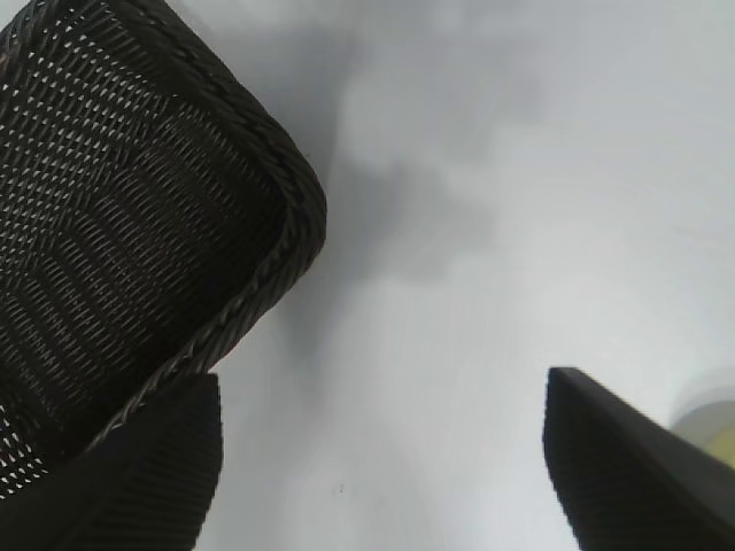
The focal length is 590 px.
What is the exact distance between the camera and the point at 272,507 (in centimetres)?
33.6

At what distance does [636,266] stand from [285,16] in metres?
0.256

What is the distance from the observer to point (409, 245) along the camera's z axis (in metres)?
0.333

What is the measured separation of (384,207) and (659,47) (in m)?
0.170

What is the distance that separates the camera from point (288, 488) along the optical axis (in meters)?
0.336

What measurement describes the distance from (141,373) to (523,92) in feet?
0.880

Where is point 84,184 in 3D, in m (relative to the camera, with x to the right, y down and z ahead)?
(-0.174, -0.048, 0.361)

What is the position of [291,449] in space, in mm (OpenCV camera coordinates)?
(-46, 107, 339)

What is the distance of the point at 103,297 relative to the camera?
355mm

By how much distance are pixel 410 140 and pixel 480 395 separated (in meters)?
0.148

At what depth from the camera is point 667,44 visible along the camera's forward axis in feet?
1.041

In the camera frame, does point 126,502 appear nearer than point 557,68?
Yes

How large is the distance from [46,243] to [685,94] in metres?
0.376

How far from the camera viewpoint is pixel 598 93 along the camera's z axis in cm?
32.0

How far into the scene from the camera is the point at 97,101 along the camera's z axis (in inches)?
13.74

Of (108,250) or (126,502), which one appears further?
(108,250)

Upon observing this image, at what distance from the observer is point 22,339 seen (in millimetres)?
363

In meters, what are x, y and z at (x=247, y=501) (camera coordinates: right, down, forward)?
(-0.071, 0.137, 0.340)

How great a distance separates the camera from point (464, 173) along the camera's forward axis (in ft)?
1.086

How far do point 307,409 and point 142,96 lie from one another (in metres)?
0.209

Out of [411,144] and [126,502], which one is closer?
[126,502]
